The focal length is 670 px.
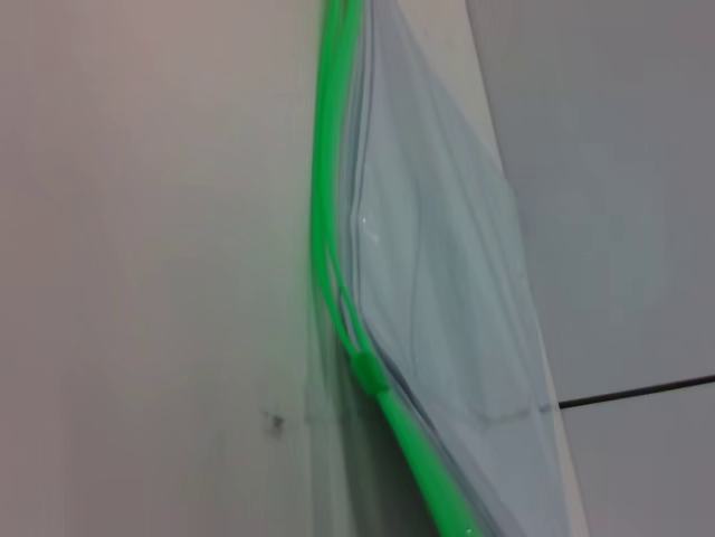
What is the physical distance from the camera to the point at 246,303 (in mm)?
171

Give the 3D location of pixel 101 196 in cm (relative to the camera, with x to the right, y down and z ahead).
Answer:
(-5.4, -1.5, 14.0)

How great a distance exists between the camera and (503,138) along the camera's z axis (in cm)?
49.4

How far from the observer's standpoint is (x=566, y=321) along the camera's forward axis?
1.473 ft

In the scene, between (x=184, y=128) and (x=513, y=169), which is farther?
(x=513, y=169)

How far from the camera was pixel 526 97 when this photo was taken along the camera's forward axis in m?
0.489

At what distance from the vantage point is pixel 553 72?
1.576ft

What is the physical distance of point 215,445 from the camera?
0.489 ft

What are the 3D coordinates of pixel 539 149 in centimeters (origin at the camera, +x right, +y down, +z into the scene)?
(12.2, -8.5, 47.8)

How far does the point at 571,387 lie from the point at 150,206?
354 millimetres

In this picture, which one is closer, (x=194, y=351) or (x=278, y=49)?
(x=194, y=351)

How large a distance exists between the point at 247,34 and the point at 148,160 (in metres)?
0.072

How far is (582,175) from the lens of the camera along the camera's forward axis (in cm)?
45.9

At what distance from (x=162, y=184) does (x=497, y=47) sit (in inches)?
15.95

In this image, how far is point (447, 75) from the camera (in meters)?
0.399

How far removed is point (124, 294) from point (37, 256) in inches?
0.77

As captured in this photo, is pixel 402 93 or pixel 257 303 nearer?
pixel 257 303

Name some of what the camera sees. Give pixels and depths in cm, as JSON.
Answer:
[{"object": "slider", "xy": [369, 376], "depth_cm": 21.0}, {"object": "zipper", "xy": [321, 222], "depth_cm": 21.4}]
